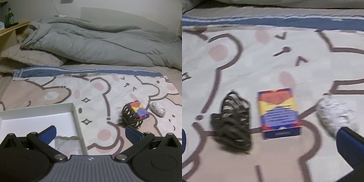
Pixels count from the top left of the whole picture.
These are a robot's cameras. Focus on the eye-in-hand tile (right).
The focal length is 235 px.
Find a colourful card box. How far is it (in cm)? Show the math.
Pixel: (278, 114)
Endpoints: (259, 115), (297, 111)
Size in pixels = sqrt((297 - 259)^2 + (115 - 111)^2) = 38 px
Actual size ≈ 6.0 cm
Depth = focal length * actual size / size in pixels = 235 * 6.0 / 38 = 37.1 cm
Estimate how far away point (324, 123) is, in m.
0.343
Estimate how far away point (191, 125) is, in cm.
38.2
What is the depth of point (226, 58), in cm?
48.9
